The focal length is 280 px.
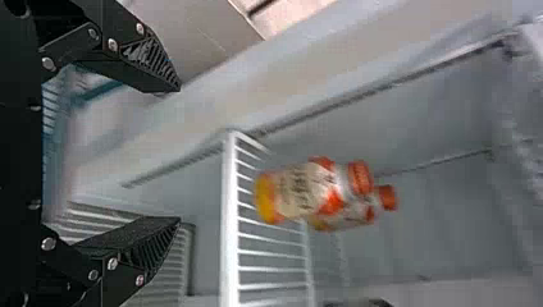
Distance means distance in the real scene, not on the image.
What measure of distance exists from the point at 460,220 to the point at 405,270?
12.8 cm

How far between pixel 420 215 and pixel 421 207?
14mm

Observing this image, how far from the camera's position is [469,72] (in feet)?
0.912

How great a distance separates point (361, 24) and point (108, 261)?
233 millimetres

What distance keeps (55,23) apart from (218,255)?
74.3 cm

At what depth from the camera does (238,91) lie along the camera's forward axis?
0.958 feet

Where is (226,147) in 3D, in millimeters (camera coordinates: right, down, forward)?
(-58, -5, 326)

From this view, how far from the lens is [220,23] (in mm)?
1078

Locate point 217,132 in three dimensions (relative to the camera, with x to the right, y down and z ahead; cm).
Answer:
(-7.5, -2.6, 35.7)

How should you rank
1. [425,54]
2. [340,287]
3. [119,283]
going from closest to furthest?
[119,283] < [425,54] < [340,287]

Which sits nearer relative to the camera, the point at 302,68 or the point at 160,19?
the point at 302,68

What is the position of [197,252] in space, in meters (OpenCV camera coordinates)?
(-0.226, 0.291, 0.803)

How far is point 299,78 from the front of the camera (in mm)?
279

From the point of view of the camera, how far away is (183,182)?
1.668 feet

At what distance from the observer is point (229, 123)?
34.1 cm

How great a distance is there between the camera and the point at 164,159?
420 mm

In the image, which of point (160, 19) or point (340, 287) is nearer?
point (340, 287)

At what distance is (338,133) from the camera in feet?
1.250

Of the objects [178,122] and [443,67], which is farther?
[178,122]

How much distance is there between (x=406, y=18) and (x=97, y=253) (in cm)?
25.7

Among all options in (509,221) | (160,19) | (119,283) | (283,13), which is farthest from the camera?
(283,13)

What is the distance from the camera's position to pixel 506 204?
17.09 inches

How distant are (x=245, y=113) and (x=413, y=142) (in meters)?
0.265
